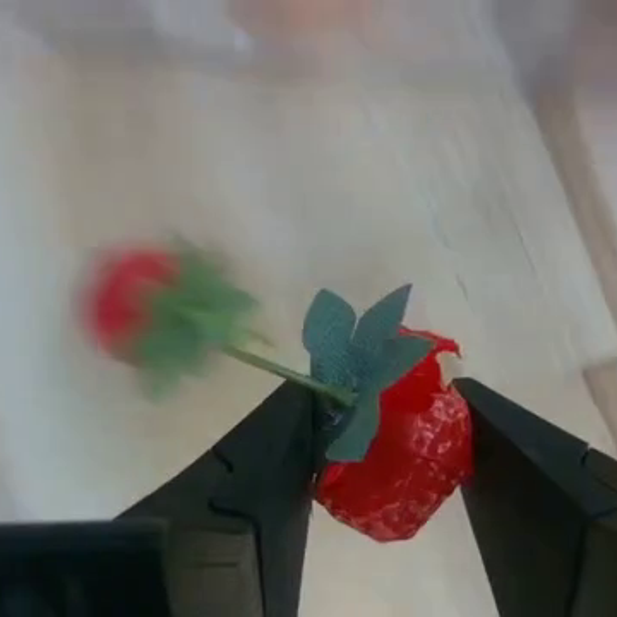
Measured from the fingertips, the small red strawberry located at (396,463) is 1.0 in away.
